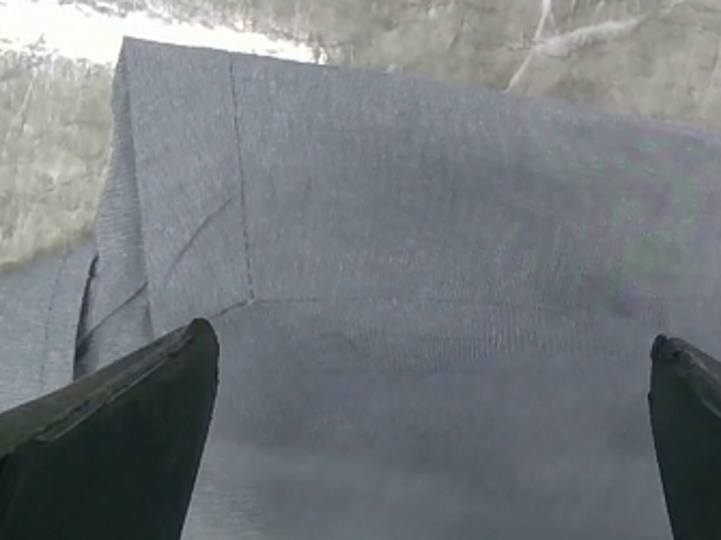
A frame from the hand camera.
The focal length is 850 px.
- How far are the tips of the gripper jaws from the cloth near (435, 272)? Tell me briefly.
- roughly 70 millimetres
